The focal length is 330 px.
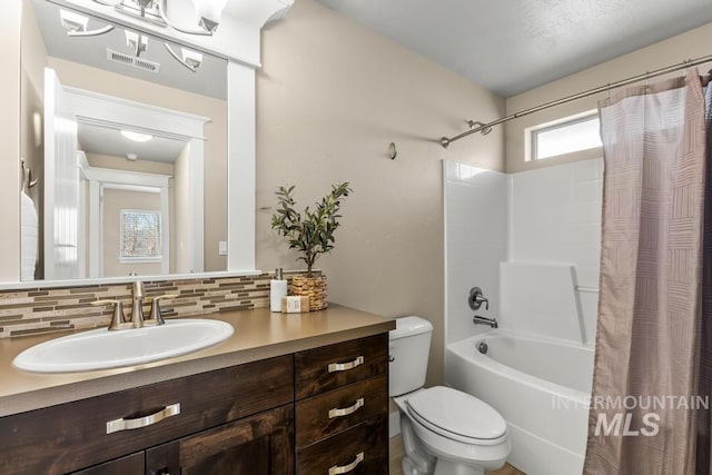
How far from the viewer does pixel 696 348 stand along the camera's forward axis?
46.6 inches

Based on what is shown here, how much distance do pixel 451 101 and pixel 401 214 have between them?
98cm

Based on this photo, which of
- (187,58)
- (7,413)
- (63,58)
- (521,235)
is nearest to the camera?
(7,413)

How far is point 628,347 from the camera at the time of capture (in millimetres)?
1323

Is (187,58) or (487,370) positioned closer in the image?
(187,58)

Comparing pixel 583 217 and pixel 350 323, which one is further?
pixel 583 217

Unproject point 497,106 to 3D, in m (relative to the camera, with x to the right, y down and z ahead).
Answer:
(1.20, -1.11, 2.77)

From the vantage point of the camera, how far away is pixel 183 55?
1.34 meters

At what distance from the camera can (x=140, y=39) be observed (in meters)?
1.25

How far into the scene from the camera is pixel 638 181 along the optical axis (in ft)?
4.34

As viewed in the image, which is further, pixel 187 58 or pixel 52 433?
pixel 187 58

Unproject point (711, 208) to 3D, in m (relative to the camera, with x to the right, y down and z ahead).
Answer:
(1.33, -0.11, 1.23)

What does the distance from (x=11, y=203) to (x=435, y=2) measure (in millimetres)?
1986

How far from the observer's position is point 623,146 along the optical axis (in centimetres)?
137

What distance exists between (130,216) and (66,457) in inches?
32.5

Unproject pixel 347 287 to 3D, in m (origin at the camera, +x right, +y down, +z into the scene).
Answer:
(-0.05, 0.27, 1.79)

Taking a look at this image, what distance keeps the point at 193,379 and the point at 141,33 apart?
4.22ft

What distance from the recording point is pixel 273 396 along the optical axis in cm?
92

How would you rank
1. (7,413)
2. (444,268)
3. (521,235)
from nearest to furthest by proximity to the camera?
(7,413), (444,268), (521,235)

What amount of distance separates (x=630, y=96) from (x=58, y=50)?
7.15 feet

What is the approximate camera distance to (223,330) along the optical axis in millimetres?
1052

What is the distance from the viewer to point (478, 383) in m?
1.97

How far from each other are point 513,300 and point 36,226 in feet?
9.32
